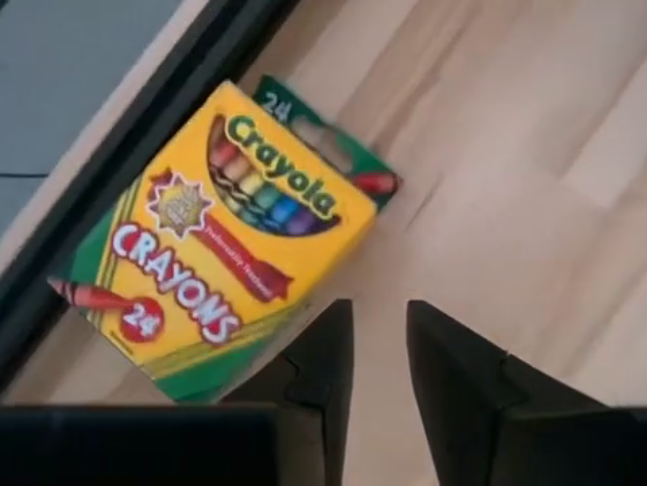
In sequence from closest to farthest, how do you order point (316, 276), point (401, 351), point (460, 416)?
1. point (460, 416)
2. point (316, 276)
3. point (401, 351)

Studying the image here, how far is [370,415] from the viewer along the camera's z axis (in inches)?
6.75

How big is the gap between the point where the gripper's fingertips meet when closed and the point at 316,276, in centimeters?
4.7

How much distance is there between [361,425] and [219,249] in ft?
0.292

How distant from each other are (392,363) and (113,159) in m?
0.135

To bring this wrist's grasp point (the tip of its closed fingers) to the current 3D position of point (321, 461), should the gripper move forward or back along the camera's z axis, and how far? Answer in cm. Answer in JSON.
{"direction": "back", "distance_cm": 5.0}

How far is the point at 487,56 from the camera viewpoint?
0.181 meters

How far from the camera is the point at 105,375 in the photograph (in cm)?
18.2

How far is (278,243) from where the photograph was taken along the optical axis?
152mm

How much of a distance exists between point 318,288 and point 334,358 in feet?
0.341

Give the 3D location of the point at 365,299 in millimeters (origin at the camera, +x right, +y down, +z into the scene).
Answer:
(17, 23, 176)

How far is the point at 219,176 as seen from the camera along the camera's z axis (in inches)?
6.15

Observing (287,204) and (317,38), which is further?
(317,38)

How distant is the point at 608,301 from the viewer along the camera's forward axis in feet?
0.552

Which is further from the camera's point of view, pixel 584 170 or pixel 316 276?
pixel 584 170

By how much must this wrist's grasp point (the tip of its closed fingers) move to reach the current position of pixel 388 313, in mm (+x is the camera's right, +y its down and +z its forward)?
(12, 8, 66)

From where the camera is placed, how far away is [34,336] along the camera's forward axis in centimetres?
17.9

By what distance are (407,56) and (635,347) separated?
0.493 ft

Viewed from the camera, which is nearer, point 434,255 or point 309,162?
point 309,162

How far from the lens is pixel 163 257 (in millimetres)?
154

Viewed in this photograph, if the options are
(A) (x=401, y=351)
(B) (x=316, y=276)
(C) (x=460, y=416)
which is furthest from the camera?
(A) (x=401, y=351)

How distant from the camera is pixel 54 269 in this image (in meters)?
0.168

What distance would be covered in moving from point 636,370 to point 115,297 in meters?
0.198

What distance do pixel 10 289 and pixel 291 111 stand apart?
0.422ft

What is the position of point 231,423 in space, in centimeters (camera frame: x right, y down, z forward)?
(-0.7, 1.5, 3.5)

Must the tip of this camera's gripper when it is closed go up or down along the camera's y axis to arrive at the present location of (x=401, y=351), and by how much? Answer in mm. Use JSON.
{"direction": "down", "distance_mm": 23}

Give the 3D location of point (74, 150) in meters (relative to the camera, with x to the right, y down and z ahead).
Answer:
(-0.099, -0.037, 0.177)
